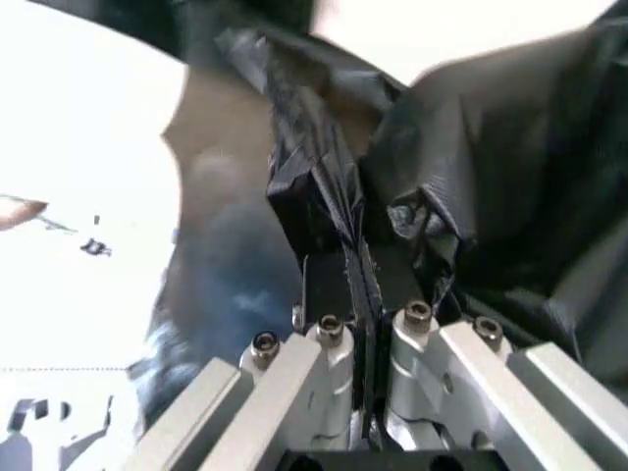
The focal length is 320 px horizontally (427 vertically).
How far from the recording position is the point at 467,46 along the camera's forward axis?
437 mm
